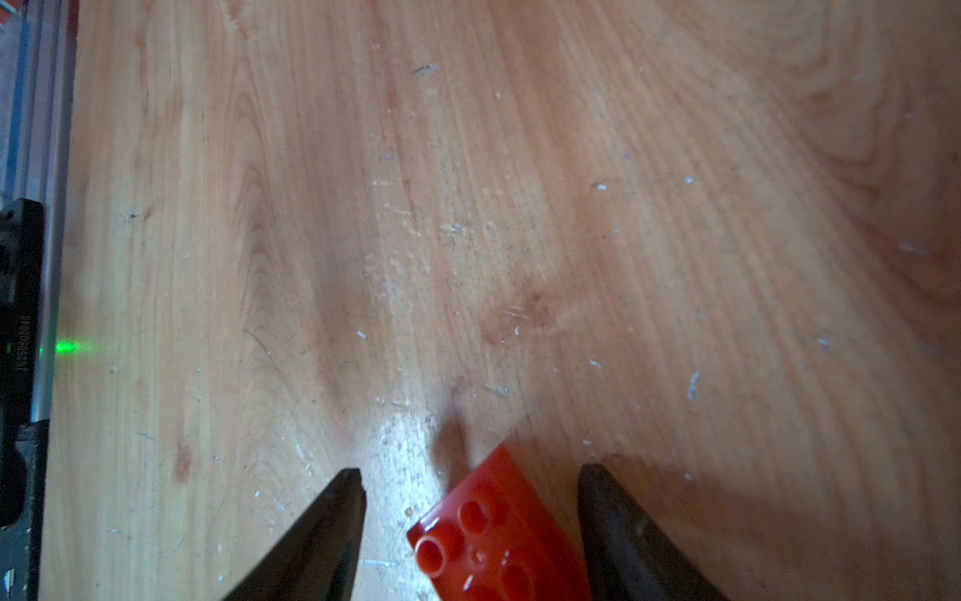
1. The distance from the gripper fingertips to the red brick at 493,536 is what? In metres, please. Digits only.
0.013
